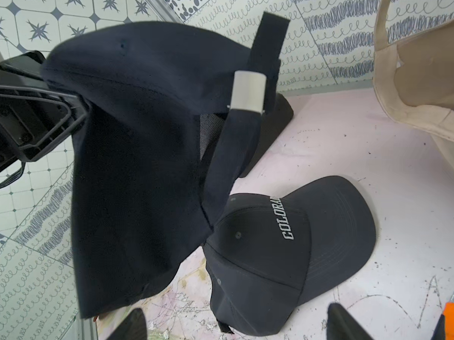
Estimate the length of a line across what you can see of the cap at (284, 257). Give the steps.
Actual size ≈ 21.0 cm
Edges: (208, 272), (375, 241)
Size in the image = √((375 − 208)² + (272 − 241)²) = 170 px
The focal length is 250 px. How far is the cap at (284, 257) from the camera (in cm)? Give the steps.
Distance from the camera = focal length × actual size ÷ size in the image = 250 × 21.0 ÷ 170 = 30.9 cm
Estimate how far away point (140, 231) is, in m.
0.17
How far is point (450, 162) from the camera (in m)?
0.26
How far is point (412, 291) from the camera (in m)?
0.26
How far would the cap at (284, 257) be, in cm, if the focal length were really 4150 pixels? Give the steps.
Distance from the camera = focal length × actual size ÷ size in the image = 4150 × 21.0 ÷ 170 = 512.6 cm
